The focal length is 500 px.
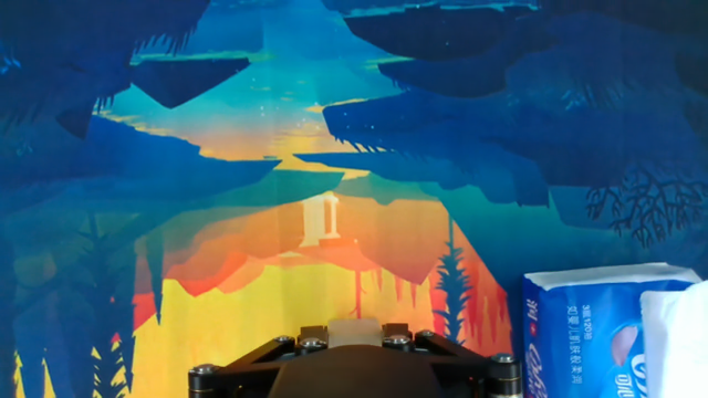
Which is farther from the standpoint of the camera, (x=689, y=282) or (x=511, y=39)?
(x=511, y=39)

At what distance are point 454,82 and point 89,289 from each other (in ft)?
0.80

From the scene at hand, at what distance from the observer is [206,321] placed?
0.29 meters

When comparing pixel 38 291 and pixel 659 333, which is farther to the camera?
pixel 38 291

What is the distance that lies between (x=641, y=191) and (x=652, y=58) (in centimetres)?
8.2

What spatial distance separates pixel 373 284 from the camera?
300 millimetres

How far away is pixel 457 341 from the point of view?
30.5 cm

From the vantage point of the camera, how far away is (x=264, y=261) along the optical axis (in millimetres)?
293

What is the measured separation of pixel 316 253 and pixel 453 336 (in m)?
0.10

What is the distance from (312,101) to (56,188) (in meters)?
0.15

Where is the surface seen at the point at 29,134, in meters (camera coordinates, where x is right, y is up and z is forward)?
(-0.184, 0.040, 0.280)

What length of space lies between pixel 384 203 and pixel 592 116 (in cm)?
13.7

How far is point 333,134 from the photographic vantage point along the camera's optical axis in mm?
293

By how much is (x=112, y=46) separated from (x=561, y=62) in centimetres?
26.1

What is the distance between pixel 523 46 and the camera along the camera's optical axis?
0.981ft

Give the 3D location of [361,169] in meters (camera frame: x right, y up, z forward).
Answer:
(0.002, 0.022, 0.295)

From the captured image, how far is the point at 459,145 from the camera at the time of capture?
299 mm

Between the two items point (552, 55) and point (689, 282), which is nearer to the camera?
point (689, 282)

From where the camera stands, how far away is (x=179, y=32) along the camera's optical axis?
0.930 feet

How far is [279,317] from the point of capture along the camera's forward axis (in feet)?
0.97

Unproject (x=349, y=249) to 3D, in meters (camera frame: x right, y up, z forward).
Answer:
(-0.006, -0.026, 0.297)
